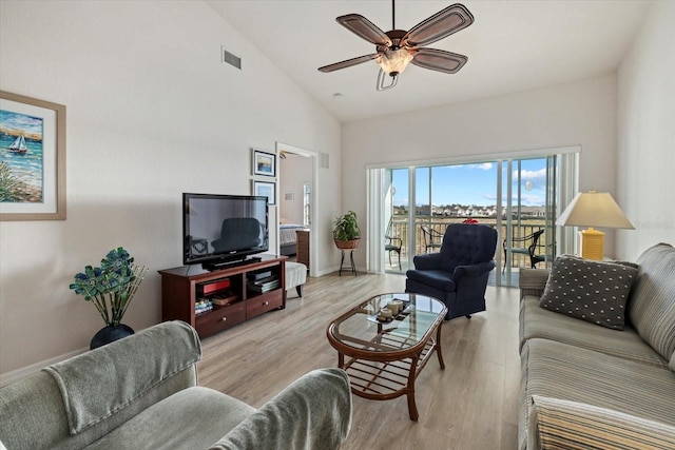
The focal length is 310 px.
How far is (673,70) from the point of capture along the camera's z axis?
7.66 feet

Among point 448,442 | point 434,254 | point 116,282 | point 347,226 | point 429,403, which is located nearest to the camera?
point 448,442

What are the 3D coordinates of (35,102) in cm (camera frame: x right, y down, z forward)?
(-217, -88, 225)

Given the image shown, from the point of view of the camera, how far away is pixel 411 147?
17.3ft

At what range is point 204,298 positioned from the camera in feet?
9.81

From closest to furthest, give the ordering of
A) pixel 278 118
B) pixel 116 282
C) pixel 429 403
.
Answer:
pixel 429 403 → pixel 116 282 → pixel 278 118

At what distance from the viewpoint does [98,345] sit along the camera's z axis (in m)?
2.29

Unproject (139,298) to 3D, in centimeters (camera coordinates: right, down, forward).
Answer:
(-186, 69, 294)

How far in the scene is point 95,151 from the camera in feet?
8.52

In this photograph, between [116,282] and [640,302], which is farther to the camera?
[116,282]

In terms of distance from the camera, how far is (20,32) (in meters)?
2.19

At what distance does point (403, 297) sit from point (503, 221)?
2975 millimetres

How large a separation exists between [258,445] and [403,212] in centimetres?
520

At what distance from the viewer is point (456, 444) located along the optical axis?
159 cm

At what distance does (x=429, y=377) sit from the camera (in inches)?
87.0

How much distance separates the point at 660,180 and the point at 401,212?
3.46 meters

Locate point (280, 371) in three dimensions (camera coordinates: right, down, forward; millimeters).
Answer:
(-425, 1085, 2314)

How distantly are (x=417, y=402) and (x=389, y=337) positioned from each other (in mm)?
435

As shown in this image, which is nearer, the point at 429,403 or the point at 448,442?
the point at 448,442

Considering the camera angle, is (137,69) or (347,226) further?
(347,226)

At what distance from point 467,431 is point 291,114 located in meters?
4.37

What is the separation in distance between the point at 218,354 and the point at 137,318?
97 centimetres

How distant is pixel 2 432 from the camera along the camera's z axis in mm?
860
